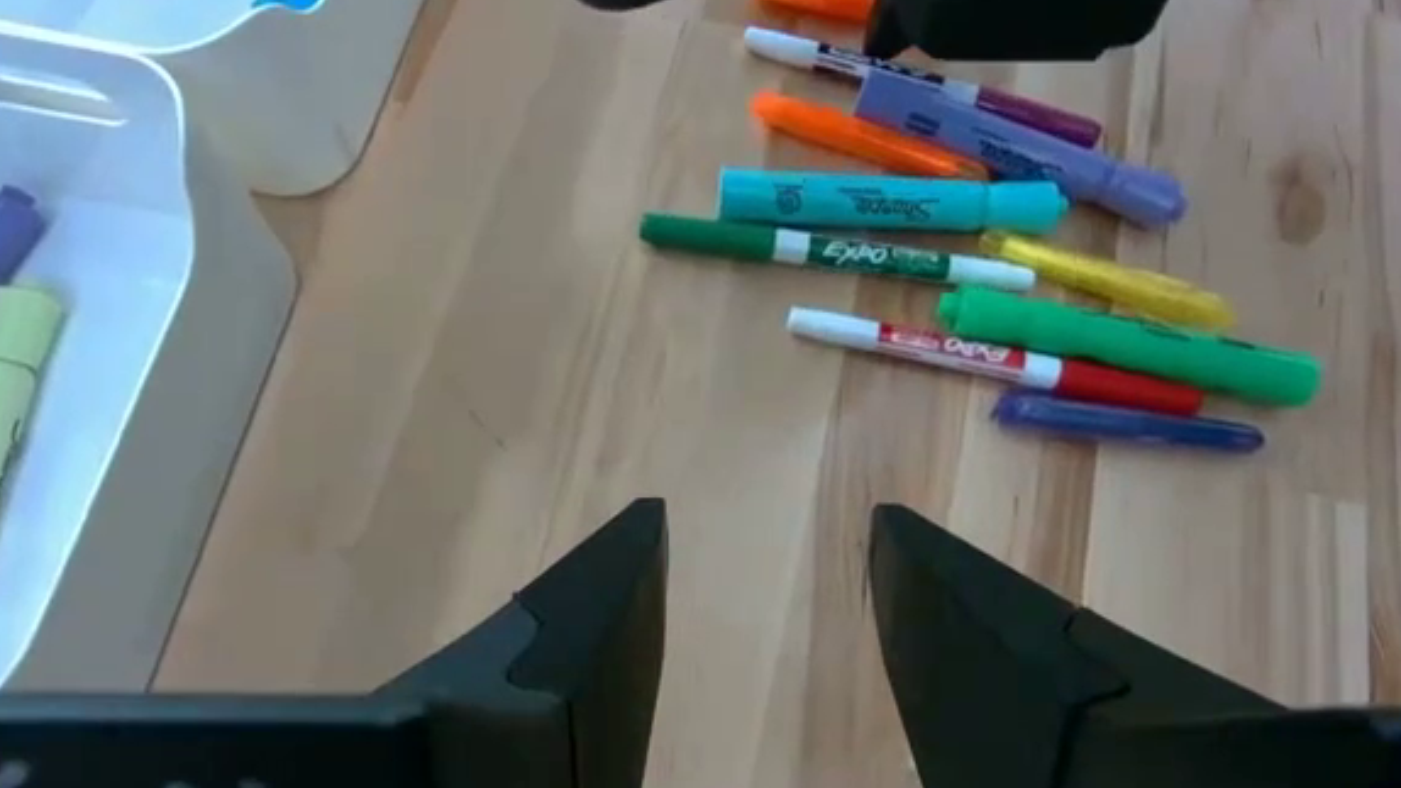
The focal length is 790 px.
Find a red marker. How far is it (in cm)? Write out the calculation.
Position in the image: (1077, 379)
Edge pixels: (786, 322), (1201, 404)
Size in the image = √((1201 − 786)² + (404 − 322)²) = 423 px
True size ≈ 13.8 cm
Distance from the camera = focal length × true size / size in the image = 790 × 13.8 / 423 = 25.8 cm
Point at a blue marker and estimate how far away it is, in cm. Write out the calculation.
Position in the image: (767, 196)
Edge pixels: (721, 195), (1065, 209)
Size in the image = √((1065 − 721)² + (209 − 195)²) = 344 px
True size ≈ 12.0 cm
Distance from the camera = focal length × true size / size in the image = 790 × 12.0 / 344 = 27.6 cm
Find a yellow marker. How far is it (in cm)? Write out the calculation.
Position in the image: (1148, 291)
Edge pixels: (981, 248), (1234, 317)
Size in the image = √((1234 − 981)² + (317 − 248)²) = 262 px
True size ≈ 8.8 cm
Distance from the camera = focal length × true size / size in the image = 790 × 8.8 / 262 = 26.5 cm
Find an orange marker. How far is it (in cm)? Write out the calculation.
Position in the image: (799, 118)
Edge pixels: (752, 100), (977, 180)
Size in the image = √((977 − 752)² + (180 − 100)²) = 239 px
True size ≈ 8.8 cm
Distance from the camera = focal length × true size / size in the image = 790 × 8.8 / 239 = 29.1 cm
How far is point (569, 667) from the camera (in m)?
0.06
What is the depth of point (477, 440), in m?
0.26
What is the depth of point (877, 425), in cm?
26.2
